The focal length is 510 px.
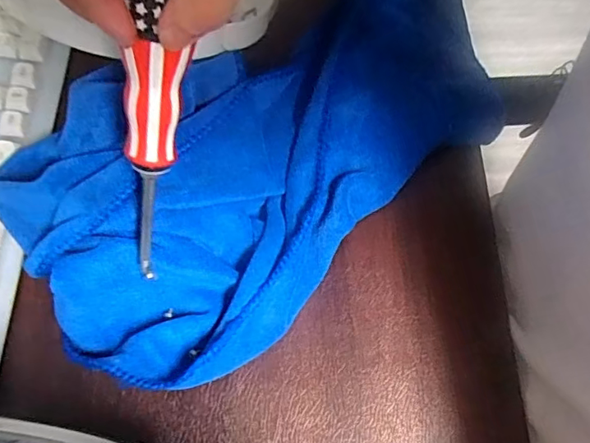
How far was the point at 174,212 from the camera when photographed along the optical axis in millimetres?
320

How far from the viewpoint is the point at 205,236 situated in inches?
12.95

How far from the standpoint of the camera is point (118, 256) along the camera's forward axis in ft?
1.022

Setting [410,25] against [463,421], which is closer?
[463,421]

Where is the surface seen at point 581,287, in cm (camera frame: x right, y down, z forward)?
(14.3, 3.3, 24.7)

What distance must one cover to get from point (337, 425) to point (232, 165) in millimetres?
179

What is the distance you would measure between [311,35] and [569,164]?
215 millimetres

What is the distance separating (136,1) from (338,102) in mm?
167

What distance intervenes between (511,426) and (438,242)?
0.130 metres

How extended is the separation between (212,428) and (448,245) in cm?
20.1

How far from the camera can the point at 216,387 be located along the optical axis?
1.031 feet

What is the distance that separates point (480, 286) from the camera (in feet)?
1.140

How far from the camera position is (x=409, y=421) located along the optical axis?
1.002 feet

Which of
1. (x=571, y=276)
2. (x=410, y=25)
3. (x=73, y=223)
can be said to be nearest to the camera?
(x=571, y=276)

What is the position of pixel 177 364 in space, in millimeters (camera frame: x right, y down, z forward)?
(-72, 88, 303)

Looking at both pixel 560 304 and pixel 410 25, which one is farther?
pixel 410 25

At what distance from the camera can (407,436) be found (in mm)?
302

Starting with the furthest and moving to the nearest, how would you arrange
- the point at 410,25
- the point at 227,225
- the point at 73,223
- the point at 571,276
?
the point at 410,25 > the point at 227,225 > the point at 73,223 > the point at 571,276

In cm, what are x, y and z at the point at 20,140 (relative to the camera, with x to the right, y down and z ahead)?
(-18.6, -5.3, 35.7)

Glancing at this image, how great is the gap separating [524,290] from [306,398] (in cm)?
15.5

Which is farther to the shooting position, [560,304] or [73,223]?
[73,223]

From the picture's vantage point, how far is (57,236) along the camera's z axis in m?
0.295

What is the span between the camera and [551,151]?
0.885 ft
